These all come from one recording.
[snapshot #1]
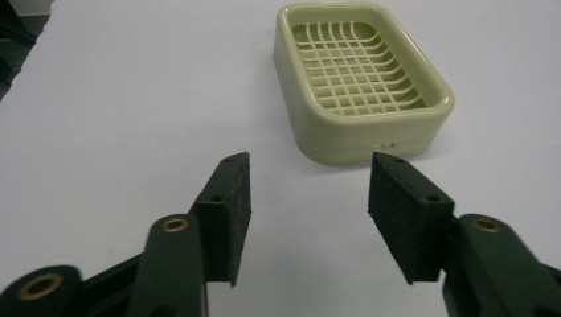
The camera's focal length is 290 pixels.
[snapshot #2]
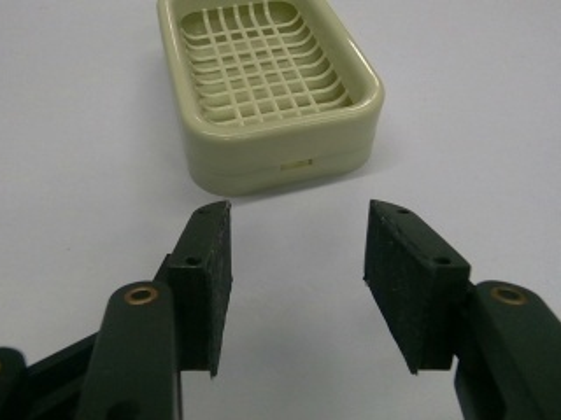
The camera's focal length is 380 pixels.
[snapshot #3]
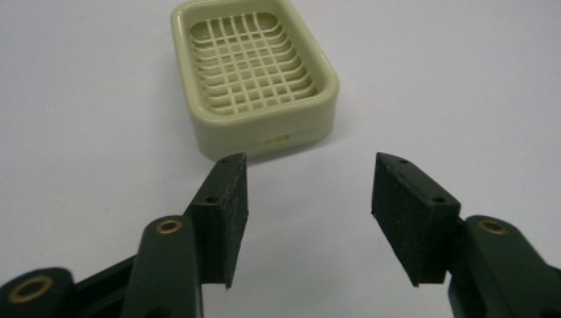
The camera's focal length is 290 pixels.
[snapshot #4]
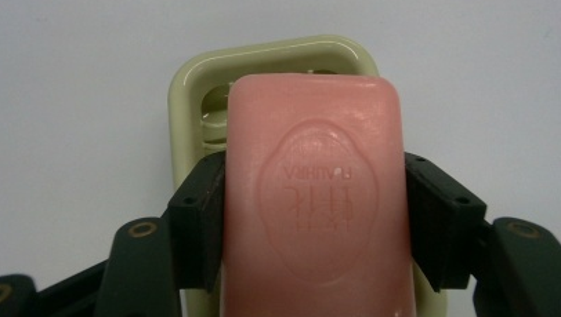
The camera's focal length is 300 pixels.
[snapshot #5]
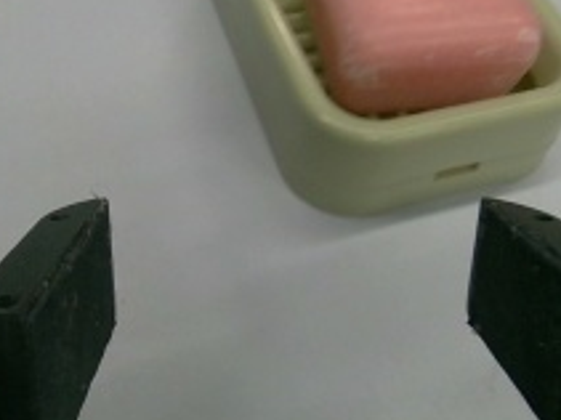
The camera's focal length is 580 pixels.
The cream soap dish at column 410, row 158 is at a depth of 6.0 inches.
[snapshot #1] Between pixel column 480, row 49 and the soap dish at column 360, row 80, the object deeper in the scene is pixel column 480, row 49.
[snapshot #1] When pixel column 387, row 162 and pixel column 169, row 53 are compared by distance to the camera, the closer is pixel column 387, row 162.
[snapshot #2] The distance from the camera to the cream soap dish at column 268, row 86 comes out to 7.1 inches.
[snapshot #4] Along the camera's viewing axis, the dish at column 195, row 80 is 4.8 inches out.
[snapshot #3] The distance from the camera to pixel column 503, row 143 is 7.1 inches.
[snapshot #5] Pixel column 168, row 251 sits 6.2 inches from the camera.
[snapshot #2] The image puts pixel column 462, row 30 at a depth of 9.5 inches.
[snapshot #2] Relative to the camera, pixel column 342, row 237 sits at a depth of 6.1 inches.
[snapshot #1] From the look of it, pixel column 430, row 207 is 2.8 inches from the camera.
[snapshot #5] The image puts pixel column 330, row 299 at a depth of 6.1 inches.
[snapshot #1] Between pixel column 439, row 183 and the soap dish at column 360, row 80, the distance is 3.1 inches.
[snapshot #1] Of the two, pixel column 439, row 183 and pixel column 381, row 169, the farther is pixel column 439, row 183.
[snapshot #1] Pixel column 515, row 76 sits 8.9 inches from the camera.
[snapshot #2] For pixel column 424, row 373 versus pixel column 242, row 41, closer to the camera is pixel column 424, row 373.
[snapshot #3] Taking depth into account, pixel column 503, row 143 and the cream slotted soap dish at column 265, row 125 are 6.0 inches apart.
